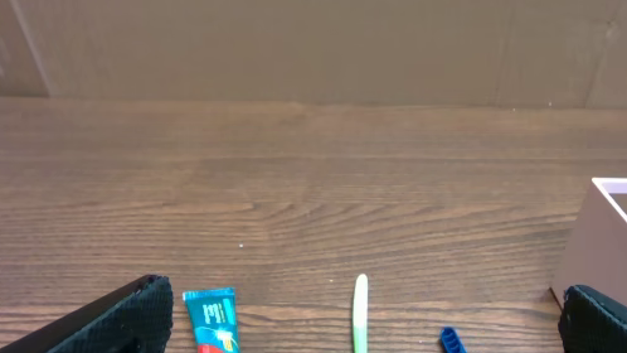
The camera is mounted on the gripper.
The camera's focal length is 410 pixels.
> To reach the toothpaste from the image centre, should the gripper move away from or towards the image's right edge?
away from
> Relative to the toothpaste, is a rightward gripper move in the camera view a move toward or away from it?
away from
